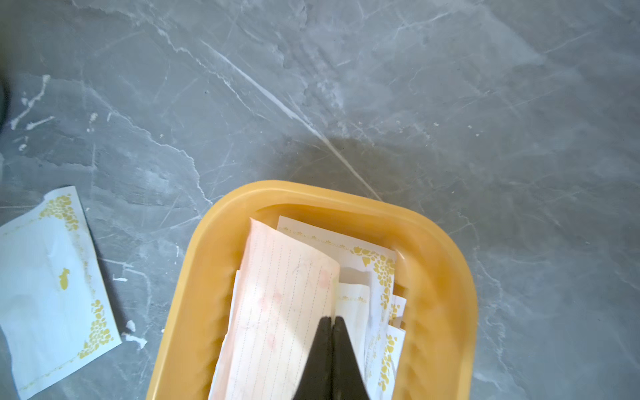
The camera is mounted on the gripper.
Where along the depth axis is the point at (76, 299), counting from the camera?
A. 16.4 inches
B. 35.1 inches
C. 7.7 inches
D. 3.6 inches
C.
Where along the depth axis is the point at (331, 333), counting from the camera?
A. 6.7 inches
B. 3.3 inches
B.
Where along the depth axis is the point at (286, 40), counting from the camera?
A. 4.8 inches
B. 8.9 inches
B.
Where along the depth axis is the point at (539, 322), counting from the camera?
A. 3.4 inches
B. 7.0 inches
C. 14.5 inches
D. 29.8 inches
B.
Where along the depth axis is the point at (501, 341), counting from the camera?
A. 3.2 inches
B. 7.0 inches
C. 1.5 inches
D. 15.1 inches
B.
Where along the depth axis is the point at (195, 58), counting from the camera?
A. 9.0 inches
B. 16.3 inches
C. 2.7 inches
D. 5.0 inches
A.
